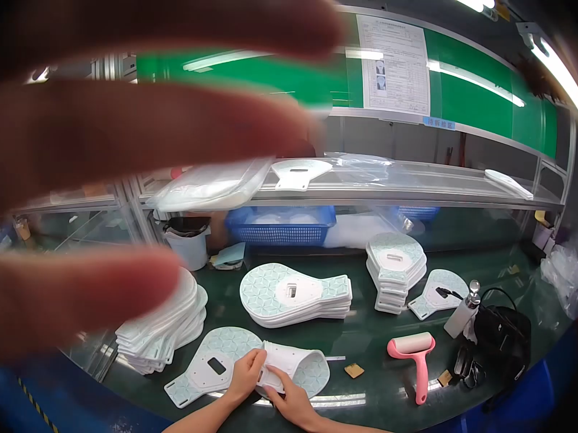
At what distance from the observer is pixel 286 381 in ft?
1.04

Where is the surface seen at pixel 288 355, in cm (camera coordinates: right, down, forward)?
(0.4, 27.3, 37.5)

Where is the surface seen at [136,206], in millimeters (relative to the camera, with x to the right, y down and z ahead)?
(-441, -32, 535)

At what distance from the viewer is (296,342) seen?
0.48 meters

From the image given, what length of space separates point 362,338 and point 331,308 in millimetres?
136

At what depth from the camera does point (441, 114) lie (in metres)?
0.48

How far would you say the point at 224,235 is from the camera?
80.7cm

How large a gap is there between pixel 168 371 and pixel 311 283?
0.41 metres

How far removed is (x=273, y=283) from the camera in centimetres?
53.7

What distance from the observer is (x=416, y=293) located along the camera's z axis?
0.56m

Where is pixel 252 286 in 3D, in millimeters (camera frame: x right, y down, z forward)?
(-88, 172, 519)

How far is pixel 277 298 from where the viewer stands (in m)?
0.49

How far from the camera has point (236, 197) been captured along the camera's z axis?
0.44m

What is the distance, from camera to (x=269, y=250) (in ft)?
2.56
